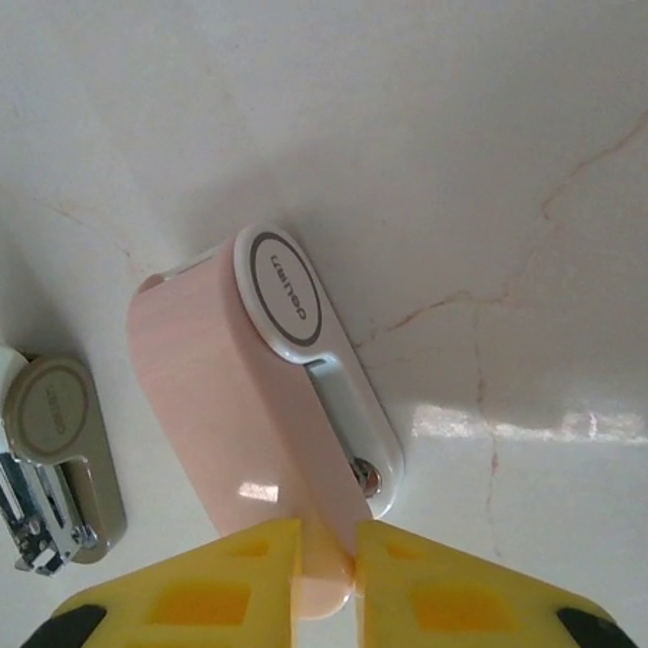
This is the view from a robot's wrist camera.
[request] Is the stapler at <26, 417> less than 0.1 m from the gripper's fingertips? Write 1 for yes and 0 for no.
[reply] 1
